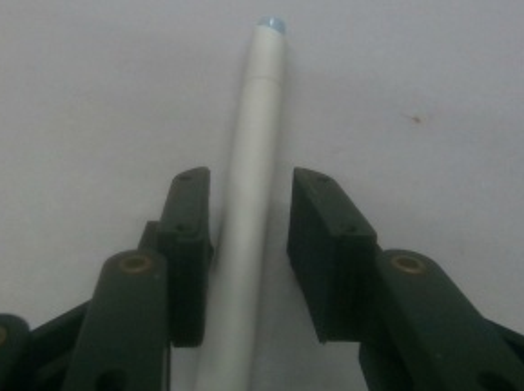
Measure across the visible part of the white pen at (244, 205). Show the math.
True span: about 1.3 cm
Opposite edges: (223, 202), (269, 209)
Span in the image = sqrt((269 - 223)^2 + (209 - 202)^2) = 47 px
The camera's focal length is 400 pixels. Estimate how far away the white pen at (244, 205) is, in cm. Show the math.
Distance = focal length * true span / span in the image = 400 * 1.3 / 47 = 11.1 cm
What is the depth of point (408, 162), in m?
0.121
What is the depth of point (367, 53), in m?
0.137
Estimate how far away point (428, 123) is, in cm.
12.6
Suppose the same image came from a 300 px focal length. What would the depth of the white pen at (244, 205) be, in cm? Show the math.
Distance = focal length * true span / span in the image = 300 * 1.3 / 47 = 8.3 cm
